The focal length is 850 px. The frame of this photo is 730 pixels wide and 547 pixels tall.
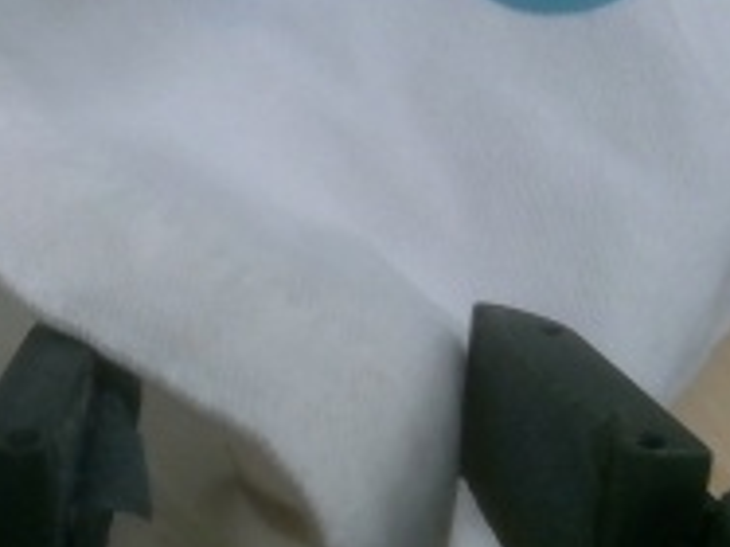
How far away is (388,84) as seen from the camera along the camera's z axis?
17.7 centimetres

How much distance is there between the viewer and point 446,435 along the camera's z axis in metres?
0.104

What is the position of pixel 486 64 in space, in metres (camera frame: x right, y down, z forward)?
(0.025, -0.045, 0.192)

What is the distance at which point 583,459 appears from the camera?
80 mm

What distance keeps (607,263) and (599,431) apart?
114mm

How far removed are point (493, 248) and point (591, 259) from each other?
0.076 feet

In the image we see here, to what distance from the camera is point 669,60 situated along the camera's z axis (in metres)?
0.216

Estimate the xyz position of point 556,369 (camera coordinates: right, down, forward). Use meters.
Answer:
(0.019, 0.010, 0.090)

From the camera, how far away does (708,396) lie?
236mm

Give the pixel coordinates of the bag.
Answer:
(325, 427)

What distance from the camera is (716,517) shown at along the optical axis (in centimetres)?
7.4

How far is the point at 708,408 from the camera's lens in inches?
9.20

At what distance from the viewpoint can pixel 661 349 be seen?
0.626ft

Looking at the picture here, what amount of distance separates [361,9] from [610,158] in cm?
6.4
